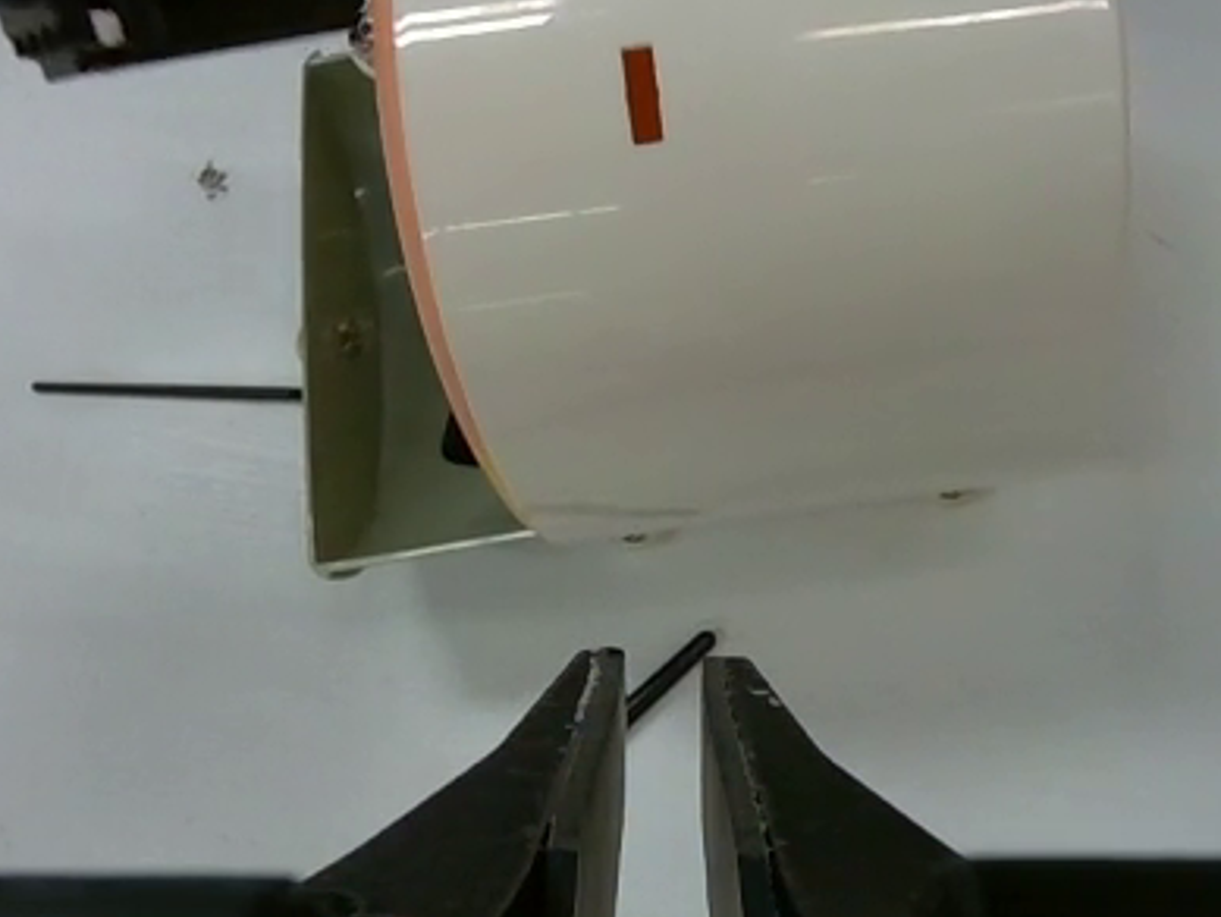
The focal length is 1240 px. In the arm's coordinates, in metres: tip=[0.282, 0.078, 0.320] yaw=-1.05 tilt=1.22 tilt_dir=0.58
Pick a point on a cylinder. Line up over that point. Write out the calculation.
Cylinder: pixel (748, 42)
Going straight down, the gripper lands at: (808, 872)
Gap right in the picture ≈ 0.007 m, after correcting for the viewing angle (in raw pixels, the point is left of the landing spot)
Gap up in the picture ≈ 0.161 m
Picture right, in the arm's axes = (cos(yaw), sin(yaw)) = (cos(-1.05), sin(-1.05)) = (0.498, -0.867)
Picture up, in the arm's axes = (-sin(yaw), cos(yaw)) = (0.867, 0.498)
Move = gap right × picture right + gap up × picture up = 0.007 × (0.498, -0.867) + 0.161 × (0.867, 0.498) = (0.143, 0.074) m
Goal = tip + move = (0.282, 0.078) + (0.143, 0.074) = (0.425, 0.152) m
Length of the move = √(0.143² + 0.074²) = 0.161 m
Lined up before the move (within 0.02 m)? 0.161 ≥ 0.02, so no
